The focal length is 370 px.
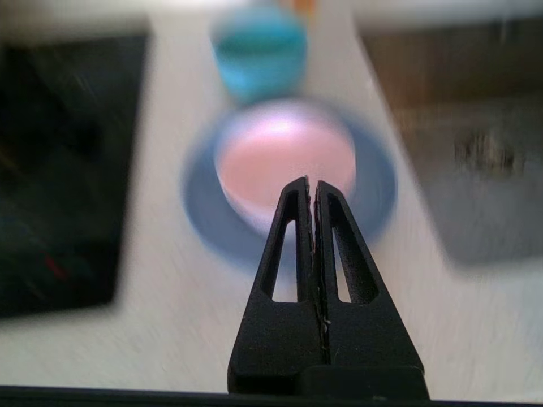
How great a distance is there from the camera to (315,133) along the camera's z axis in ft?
1.096

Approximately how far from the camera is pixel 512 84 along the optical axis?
0.633 meters

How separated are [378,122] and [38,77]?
0.429 meters

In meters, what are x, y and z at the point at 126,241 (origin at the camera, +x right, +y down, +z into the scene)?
(-0.135, 0.036, 0.344)

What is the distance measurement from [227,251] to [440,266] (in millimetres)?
190

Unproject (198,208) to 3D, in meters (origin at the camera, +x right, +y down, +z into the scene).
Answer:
(-0.062, 0.004, 0.318)

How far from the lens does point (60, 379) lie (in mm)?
292

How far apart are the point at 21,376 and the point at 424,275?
34.8 cm

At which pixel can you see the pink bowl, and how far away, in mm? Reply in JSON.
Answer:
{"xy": [285, 155], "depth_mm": 345}

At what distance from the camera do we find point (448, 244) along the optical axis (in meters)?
0.339

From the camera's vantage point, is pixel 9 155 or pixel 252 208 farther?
pixel 9 155

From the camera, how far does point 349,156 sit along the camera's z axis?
303 millimetres

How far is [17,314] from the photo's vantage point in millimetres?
310

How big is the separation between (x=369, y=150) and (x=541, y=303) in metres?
0.192

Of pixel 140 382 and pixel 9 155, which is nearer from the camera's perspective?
pixel 140 382

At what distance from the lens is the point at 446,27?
542mm

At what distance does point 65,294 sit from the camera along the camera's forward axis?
0.317 metres
